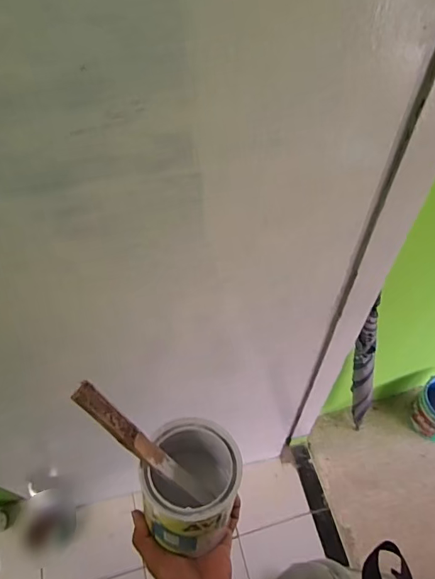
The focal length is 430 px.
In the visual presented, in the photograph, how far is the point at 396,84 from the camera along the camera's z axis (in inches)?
15.79

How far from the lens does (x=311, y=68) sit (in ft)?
1.232

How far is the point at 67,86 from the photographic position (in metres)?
0.339

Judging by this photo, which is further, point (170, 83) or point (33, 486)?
point (33, 486)

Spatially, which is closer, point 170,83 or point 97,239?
point 170,83

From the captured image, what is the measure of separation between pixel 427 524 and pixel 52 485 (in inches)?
49.06

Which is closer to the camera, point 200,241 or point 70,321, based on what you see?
point 200,241

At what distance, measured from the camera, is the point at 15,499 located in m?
1.425

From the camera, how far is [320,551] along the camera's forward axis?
137.1 cm

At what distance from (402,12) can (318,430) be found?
4.902 ft

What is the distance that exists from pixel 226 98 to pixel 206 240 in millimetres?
180

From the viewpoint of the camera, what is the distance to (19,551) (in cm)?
142.6

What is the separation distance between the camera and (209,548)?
472 millimetres

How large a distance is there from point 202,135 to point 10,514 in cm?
155.6

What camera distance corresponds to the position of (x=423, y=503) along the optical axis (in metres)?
1.449

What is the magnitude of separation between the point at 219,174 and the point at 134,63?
0.136 metres

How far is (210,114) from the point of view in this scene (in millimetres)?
381

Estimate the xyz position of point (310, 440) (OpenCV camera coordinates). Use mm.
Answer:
(345, 563, 1597)

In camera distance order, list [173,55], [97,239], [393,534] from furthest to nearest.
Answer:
[393,534] → [97,239] → [173,55]

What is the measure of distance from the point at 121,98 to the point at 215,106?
3.21 inches

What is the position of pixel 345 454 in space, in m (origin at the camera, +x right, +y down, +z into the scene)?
(0.468, 0.604, 1.568)

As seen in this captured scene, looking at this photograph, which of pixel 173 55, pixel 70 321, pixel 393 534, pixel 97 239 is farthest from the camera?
pixel 393 534

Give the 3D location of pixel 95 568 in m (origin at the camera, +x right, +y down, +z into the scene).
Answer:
(-0.410, 0.937, 1.437)
